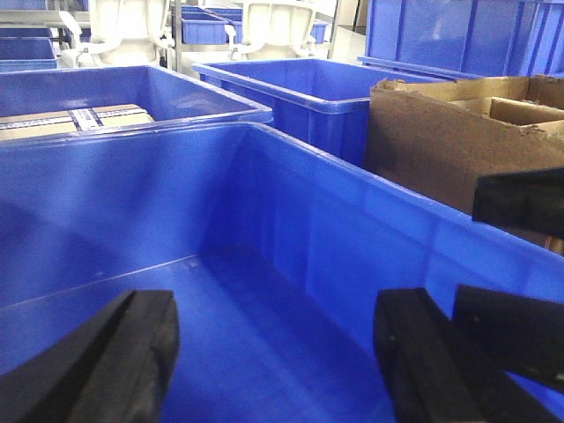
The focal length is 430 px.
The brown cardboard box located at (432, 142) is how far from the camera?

about 51.5 centimeters

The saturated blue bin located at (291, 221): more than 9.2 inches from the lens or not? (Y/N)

Y

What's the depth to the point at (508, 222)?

about 17.8 centimeters

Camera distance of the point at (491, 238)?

about 26.3 centimeters

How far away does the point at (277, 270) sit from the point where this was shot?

about 47.5 centimeters

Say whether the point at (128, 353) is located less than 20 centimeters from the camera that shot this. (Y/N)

Y

